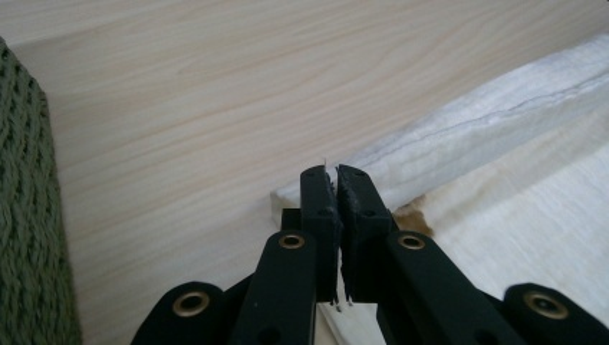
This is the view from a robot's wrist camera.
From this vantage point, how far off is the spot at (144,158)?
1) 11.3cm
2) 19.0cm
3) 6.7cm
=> 2
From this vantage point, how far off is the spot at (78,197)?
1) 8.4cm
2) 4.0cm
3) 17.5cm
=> 3
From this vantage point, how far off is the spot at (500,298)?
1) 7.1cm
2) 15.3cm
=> 2
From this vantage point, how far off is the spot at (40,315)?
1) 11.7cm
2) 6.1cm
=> 1
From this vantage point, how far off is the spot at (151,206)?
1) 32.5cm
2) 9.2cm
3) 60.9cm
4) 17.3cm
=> 4
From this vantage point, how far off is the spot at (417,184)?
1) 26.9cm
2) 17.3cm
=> 2
